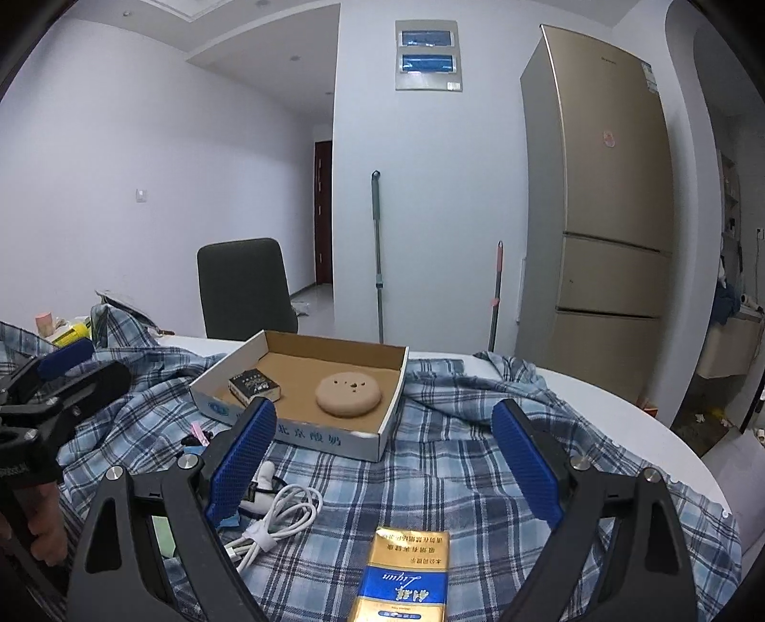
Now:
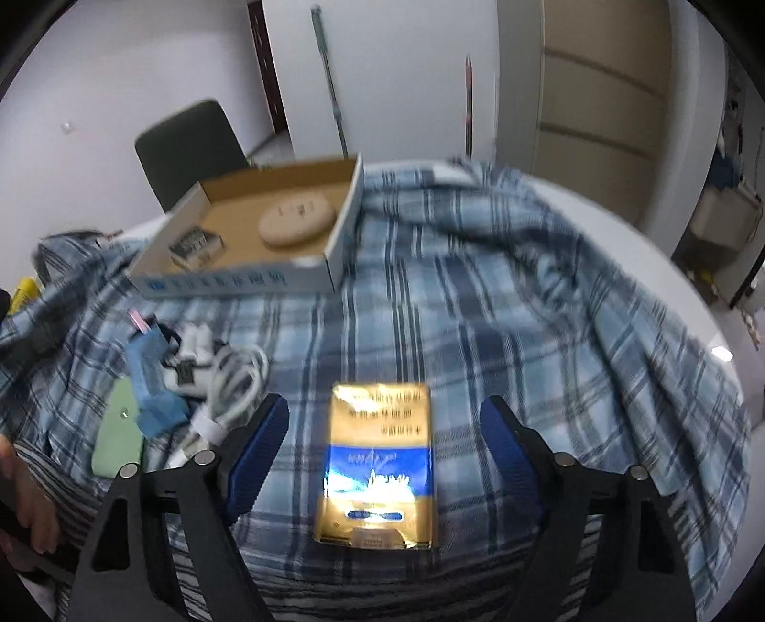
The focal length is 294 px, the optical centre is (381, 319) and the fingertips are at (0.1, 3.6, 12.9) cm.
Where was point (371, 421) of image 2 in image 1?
[403, 553]
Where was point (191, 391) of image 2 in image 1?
[250, 507]
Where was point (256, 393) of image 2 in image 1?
[310, 523]
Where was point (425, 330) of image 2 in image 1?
[447, 495]
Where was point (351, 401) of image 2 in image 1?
[389, 539]
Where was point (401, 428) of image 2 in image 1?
[426, 559]
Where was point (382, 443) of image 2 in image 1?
[411, 568]
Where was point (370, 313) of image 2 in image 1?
[406, 480]
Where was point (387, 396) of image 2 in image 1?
[417, 538]
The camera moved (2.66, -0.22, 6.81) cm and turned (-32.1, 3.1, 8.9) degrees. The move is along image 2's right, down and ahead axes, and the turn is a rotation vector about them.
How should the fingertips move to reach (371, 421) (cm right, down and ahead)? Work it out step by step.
Same point in image 1: (403, 553)
Lens distortion: too large to triangulate
Estimated depth ≈ 14.3 cm
Right of the camera ≈ -0.5 cm
Down from the camera ≈ 5.2 cm
From the fingertips = (right, down, depth) − fingertips = (-0.5, 5.2, 14.3) − (0.1, 3.6, 12.9) = (-0.6, 1.6, 1.4) cm
Would closing now pinch that exact spot? no
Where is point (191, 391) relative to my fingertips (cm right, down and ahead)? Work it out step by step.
Same point in image 1: (250, 507)
Lens distortion: too large to triangulate
Estimated depth ≈ 16.5 cm
Right of the camera ≈ -12.8 cm
Down from the camera ≈ 4.9 cm
From the fingertips = (right, down, depth) − fingertips = (-12.8, 4.9, 16.5) − (0.1, 3.6, 12.9) = (-12.9, 1.3, 3.6) cm
Would closing now pinch that exact spot? no
